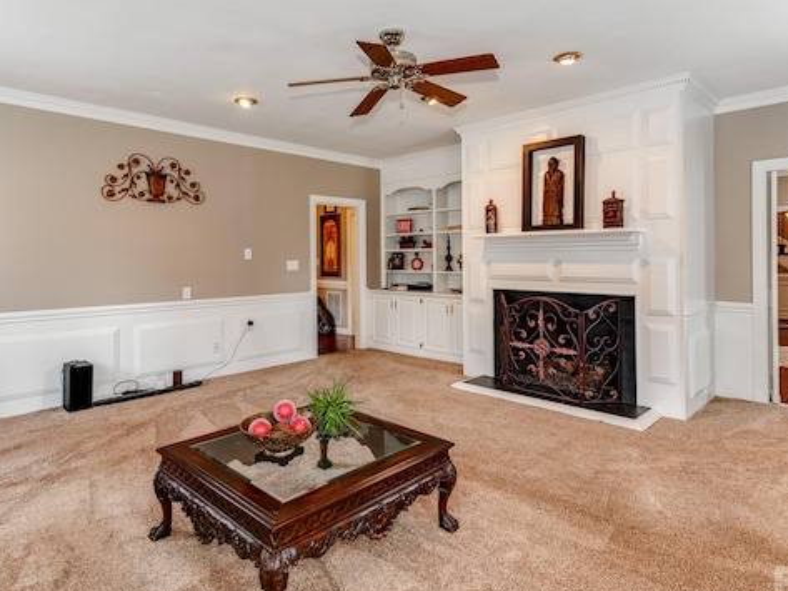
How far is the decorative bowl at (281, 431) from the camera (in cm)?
204.9
